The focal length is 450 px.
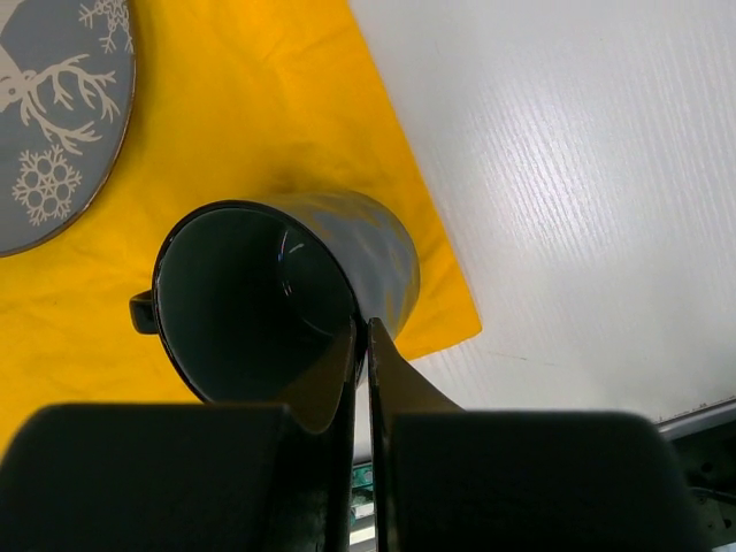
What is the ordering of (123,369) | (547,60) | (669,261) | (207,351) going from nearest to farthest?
1. (207,351)
2. (547,60)
3. (669,261)
4. (123,369)

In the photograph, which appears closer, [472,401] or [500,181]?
[500,181]

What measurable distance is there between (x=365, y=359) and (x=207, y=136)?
0.18m

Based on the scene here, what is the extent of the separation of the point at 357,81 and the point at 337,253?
0.12 m

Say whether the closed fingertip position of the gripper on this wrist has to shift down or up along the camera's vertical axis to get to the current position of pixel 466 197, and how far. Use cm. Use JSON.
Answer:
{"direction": "up", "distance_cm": 5.9}

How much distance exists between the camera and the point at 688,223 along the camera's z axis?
234mm

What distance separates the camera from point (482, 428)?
1.29 inches

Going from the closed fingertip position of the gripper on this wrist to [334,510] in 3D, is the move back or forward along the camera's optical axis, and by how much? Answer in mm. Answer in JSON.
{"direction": "back", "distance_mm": 84}

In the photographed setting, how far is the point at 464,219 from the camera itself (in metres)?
0.24

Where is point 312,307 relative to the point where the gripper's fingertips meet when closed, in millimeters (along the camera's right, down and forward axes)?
(-28, -1, 89)

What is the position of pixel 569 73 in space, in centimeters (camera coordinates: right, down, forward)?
(9.8, -9.9, 21.9)

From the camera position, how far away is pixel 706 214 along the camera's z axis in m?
0.23

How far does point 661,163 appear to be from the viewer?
0.23 metres

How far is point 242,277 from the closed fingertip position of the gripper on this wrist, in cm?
8.9

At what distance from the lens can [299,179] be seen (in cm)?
23.7

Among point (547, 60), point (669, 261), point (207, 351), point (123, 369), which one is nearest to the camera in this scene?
point (207, 351)

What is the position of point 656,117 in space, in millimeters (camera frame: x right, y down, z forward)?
(143, -79, 222)

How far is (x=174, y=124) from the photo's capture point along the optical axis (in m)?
0.23

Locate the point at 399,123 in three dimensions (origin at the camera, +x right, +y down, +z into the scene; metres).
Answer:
(0.015, -0.077, 0.228)

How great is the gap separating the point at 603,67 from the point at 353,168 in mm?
132

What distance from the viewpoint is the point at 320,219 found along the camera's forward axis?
157 millimetres

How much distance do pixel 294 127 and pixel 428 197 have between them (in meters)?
0.08

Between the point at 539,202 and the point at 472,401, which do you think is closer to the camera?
the point at 539,202

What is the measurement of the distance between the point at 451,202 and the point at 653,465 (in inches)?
8.41

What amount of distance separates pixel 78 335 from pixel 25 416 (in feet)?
0.23

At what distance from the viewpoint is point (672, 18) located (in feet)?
0.69

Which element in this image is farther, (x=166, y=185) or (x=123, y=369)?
(x=123, y=369)
